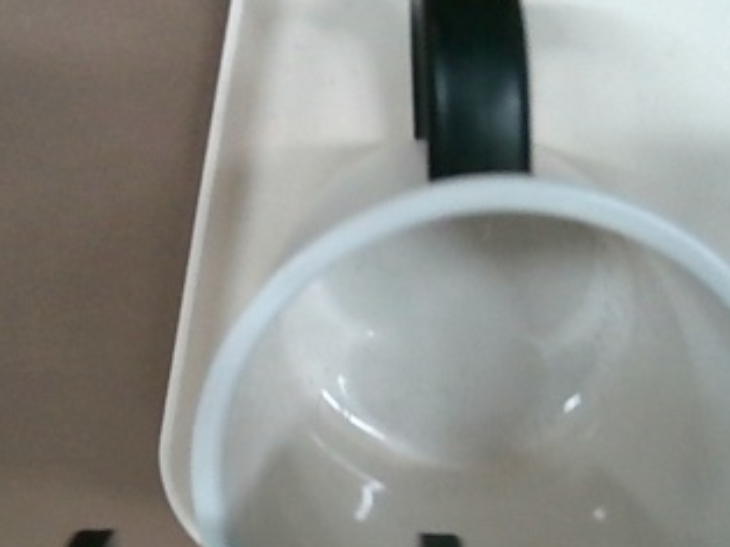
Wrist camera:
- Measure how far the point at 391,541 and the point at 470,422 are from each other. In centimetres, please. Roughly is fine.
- 4 centimeters
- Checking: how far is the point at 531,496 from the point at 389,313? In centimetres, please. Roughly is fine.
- 5 centimeters
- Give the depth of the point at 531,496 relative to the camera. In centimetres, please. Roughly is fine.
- 21 centimeters
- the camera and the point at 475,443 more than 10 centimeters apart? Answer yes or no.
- yes
